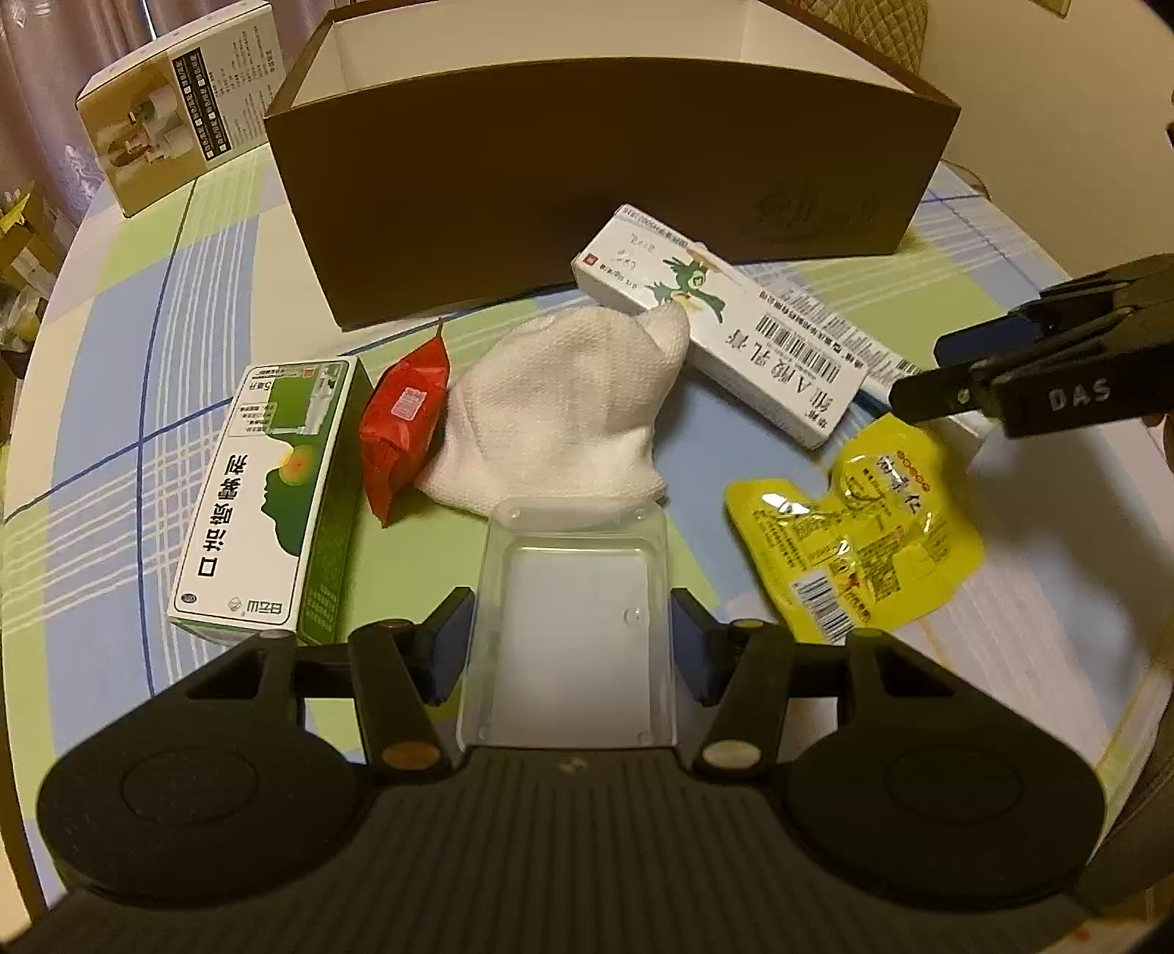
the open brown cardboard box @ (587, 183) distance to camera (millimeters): 212
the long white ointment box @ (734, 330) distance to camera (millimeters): 203
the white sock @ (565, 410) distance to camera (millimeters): 180
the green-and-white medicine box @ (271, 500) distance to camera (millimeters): 168
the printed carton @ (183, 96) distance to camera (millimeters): 279
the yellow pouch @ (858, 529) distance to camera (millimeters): 179
